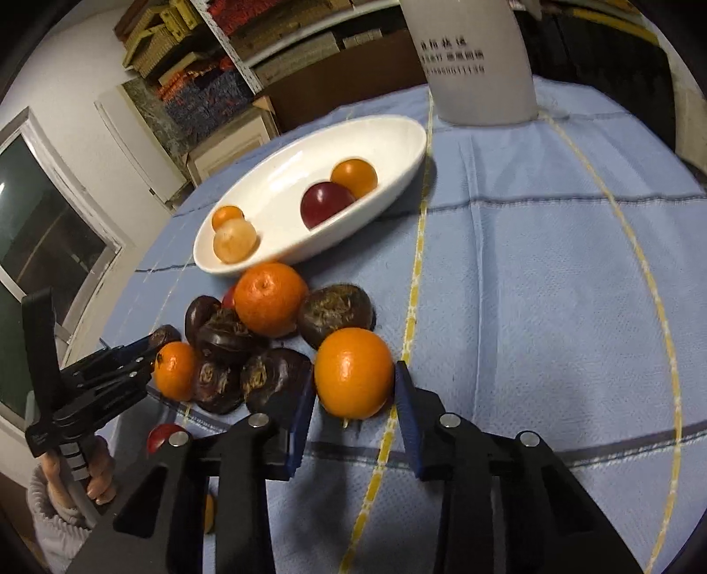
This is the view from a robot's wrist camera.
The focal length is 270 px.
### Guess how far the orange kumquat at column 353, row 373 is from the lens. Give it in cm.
10.5

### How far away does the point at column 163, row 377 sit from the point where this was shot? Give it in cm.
15.1

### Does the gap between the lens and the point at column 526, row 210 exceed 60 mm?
yes

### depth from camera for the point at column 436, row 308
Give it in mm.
140

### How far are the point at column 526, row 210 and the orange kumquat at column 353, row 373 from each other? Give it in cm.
15.4

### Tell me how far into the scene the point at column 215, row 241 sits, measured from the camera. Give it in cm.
22.1

